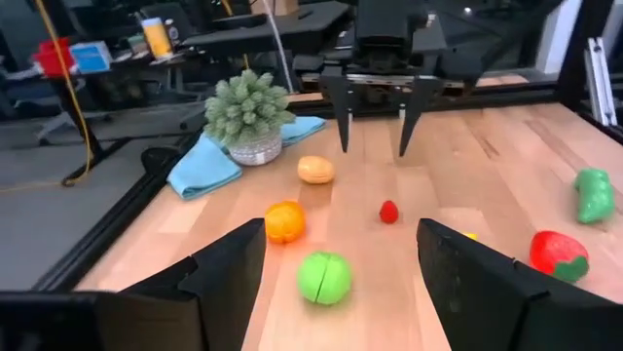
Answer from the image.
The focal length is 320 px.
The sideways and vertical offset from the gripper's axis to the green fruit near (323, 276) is 0.002m to the left and 0.124m down.
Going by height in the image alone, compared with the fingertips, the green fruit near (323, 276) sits lower.
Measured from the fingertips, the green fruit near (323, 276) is 0.187m away.
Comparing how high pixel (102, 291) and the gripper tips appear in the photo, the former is lower.
